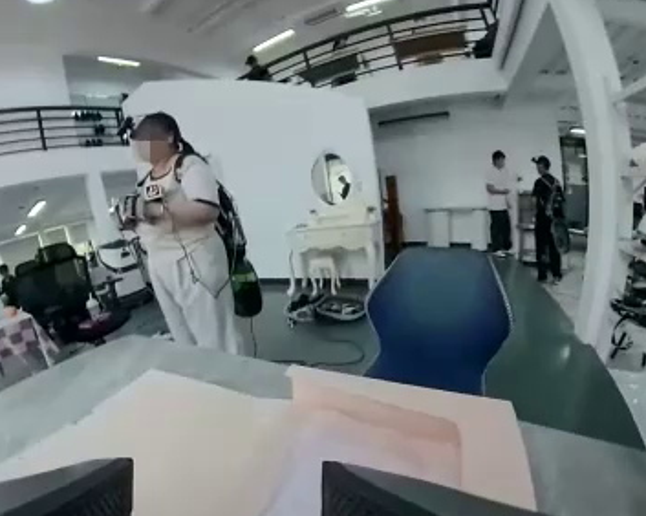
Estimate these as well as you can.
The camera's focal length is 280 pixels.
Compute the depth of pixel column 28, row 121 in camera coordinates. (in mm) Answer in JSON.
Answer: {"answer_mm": 2629}
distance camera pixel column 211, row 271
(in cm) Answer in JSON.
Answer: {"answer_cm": 111.7}
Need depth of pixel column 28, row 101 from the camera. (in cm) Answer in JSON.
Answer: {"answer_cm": 268.7}
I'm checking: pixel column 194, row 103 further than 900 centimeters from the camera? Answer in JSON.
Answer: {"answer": false}
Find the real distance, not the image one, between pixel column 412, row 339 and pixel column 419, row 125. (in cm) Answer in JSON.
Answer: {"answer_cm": 476.6}
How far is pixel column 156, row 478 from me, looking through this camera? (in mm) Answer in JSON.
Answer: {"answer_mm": 187}
